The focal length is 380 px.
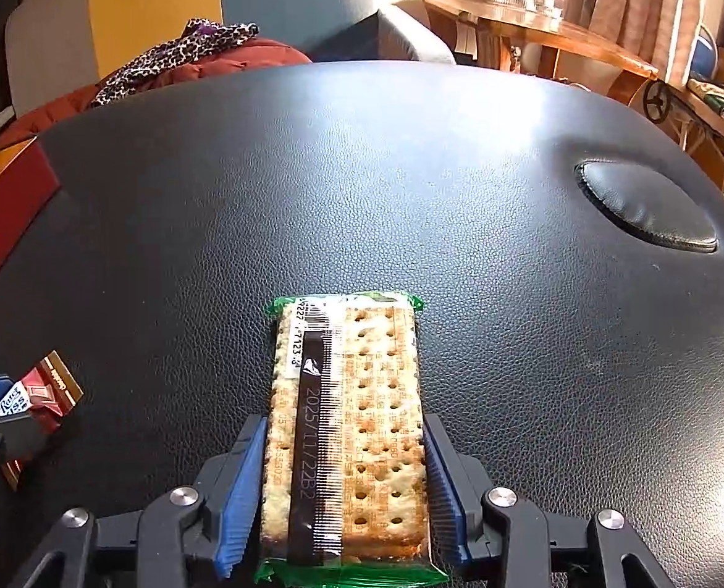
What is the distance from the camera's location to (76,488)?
0.11m

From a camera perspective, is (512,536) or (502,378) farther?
(502,378)

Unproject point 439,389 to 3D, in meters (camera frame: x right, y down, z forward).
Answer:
(0.030, 0.036, 0.141)

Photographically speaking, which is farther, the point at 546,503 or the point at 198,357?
the point at 198,357

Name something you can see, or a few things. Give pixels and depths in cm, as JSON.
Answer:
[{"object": "cracker pack", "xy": [349, 422], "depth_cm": 10.8}]

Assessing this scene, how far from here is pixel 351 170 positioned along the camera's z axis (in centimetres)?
23.7

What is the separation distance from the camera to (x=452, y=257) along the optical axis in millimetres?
187

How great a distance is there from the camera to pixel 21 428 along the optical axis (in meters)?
0.09

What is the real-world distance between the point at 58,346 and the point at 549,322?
0.24m

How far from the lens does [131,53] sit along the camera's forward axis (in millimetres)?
719

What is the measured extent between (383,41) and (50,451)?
3.284ft

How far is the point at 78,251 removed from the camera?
0.640 feet

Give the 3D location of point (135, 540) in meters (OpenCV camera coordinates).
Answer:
(-0.048, 0.052, 0.058)

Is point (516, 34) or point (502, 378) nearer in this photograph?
point (502, 378)

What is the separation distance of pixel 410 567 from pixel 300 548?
0.03m

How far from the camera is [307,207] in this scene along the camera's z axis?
0.694ft

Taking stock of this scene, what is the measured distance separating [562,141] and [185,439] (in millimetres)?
358

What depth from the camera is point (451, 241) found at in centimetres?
19.5
